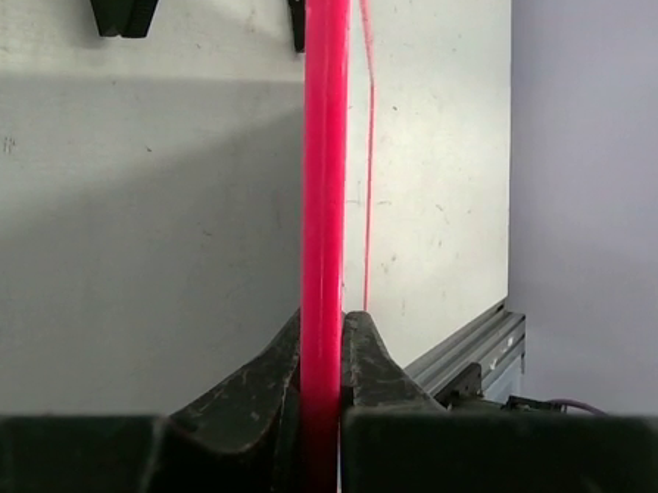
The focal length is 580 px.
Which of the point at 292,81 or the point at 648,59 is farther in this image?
the point at 648,59

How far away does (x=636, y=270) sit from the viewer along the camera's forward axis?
0.740 meters

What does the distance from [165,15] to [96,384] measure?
0.179m

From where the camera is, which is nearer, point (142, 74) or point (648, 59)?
point (142, 74)

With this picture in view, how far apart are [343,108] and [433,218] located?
494mm

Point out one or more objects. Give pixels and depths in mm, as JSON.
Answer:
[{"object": "pink strip", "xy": [327, 164], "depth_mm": 86}]

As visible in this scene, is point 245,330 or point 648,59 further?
point 648,59

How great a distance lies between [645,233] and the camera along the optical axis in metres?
0.727

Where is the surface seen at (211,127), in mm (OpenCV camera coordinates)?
(-63, -64, 315)

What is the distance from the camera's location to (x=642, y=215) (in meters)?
0.725

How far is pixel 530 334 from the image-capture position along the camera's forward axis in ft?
2.737

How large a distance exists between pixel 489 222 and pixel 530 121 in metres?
0.175

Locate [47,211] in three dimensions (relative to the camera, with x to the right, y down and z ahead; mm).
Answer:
(-116, -15, 242)

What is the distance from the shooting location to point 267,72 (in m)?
0.351

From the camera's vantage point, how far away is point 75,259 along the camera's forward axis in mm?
254

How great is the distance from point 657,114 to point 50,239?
0.710 meters

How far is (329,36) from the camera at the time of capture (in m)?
0.082

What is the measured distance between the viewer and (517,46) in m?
0.772
